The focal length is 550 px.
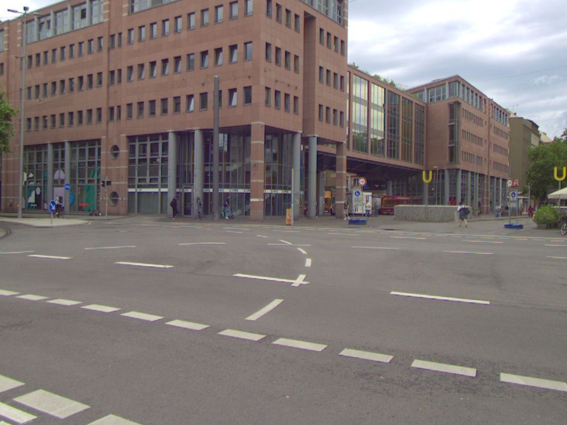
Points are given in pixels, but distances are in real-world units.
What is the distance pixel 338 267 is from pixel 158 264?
3.75 m

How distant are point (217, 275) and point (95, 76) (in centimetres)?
4414

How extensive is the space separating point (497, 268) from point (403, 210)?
40.4 metres

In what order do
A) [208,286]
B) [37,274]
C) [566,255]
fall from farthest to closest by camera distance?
[566,255] > [37,274] > [208,286]

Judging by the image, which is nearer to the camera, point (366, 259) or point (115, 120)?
point (366, 259)

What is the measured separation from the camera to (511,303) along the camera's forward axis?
8.43 m

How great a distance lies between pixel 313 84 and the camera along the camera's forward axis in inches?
1836

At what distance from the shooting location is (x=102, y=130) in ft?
157

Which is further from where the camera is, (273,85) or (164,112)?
(164,112)

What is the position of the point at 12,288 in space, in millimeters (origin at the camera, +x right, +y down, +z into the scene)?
(-3960, 1079, 7607)

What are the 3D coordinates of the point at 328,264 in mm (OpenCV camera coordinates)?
(957, 1091, 12311)

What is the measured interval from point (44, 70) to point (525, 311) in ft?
177

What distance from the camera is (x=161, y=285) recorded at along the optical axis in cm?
829

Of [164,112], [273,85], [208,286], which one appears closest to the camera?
[208,286]

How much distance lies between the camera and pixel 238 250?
13566 millimetres

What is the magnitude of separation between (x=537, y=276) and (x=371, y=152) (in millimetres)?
61599

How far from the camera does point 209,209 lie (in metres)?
43.6

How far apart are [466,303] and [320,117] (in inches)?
1598

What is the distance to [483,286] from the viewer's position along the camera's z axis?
10280 mm

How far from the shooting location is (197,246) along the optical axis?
14489mm

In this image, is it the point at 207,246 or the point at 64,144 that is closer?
the point at 207,246

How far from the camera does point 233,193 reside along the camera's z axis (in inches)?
1708

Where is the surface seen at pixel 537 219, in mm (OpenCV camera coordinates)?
(17312, 447, 39947)
